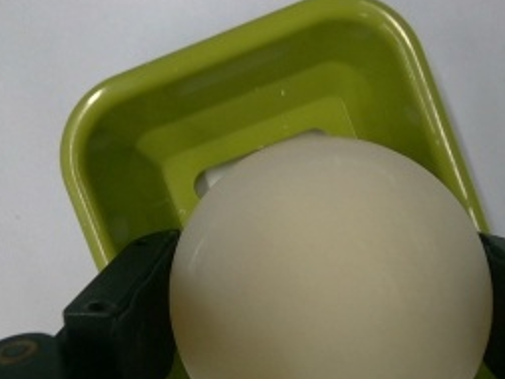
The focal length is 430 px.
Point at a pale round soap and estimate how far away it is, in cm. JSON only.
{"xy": [330, 280], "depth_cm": 7.5}
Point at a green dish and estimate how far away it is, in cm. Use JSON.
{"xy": [318, 68], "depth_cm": 12.4}
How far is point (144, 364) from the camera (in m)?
0.075
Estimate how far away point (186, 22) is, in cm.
13.9
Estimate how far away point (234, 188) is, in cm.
7.9
